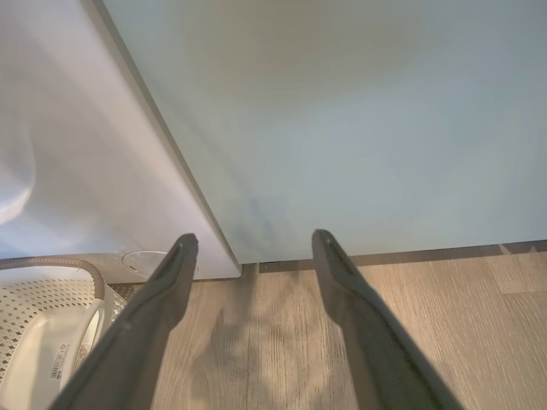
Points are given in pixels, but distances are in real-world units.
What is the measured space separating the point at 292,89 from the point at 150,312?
15.3 centimetres

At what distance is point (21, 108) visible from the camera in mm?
174

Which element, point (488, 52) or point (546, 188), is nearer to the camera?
point (488, 52)

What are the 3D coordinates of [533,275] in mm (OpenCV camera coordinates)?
(382, 104, 414)

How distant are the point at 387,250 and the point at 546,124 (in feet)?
0.673

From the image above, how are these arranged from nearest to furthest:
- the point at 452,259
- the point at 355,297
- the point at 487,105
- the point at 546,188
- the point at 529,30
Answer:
the point at 355,297, the point at 529,30, the point at 487,105, the point at 546,188, the point at 452,259

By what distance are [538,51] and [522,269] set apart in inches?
15.14

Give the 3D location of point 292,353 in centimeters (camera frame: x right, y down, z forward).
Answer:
(2.6, 20.8, 38.6)

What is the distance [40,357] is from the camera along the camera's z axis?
415mm

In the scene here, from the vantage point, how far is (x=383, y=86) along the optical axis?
0.177 metres

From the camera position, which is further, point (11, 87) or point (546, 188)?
point (546, 188)

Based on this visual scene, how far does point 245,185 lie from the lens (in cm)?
24.7

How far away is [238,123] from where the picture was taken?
194 millimetres

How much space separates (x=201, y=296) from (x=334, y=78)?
39.4 cm

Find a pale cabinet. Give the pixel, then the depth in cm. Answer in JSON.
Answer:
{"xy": [347, 114], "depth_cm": 19.2}

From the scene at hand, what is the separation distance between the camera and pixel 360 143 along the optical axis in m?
0.214

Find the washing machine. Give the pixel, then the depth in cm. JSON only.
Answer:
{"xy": [35, 143], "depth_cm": 19.8}

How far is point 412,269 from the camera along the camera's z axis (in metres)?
0.443

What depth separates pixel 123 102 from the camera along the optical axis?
0.573 ft
